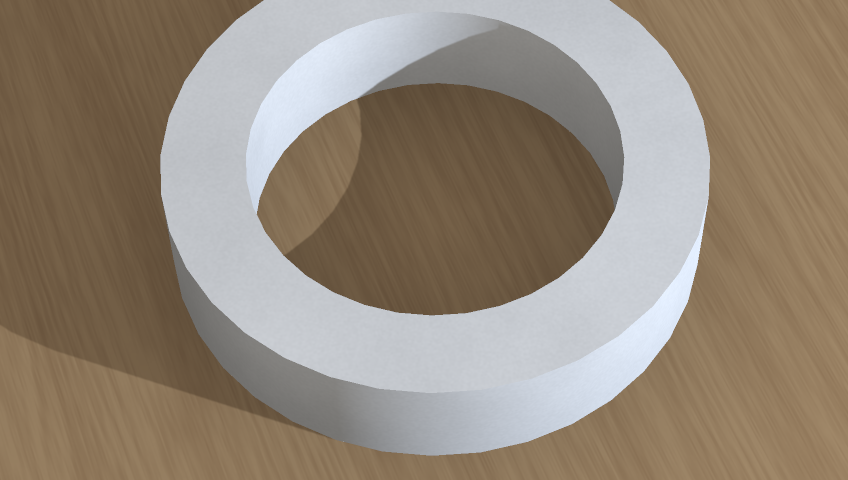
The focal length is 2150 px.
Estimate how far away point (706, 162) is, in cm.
43.1
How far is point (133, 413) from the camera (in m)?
0.427
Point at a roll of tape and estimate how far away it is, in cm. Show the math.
Position in the image: (449, 358)
Edges: (168, 228), (702, 228)
Apparent size = 702 − 168 = 534 px
Real size ≈ 10.5 cm
Distance from the camera = focal length × real size / apparent size = 2150 × 10.5 / 534 = 42.3 cm
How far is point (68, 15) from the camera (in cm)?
48.6
